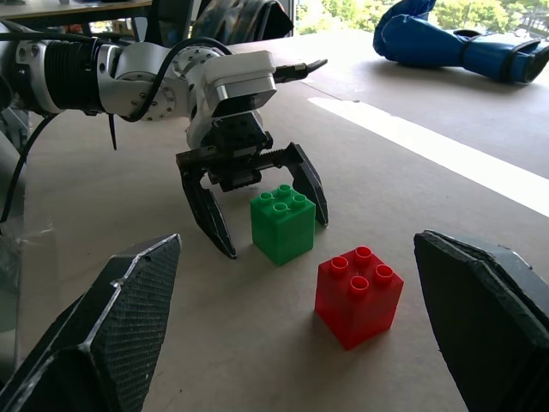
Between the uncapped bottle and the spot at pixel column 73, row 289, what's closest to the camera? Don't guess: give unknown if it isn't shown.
unknown
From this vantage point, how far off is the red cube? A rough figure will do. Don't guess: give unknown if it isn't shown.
About 158 mm.
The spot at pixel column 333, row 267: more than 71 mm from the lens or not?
Yes.
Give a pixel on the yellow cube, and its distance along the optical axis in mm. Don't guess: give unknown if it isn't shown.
unknown
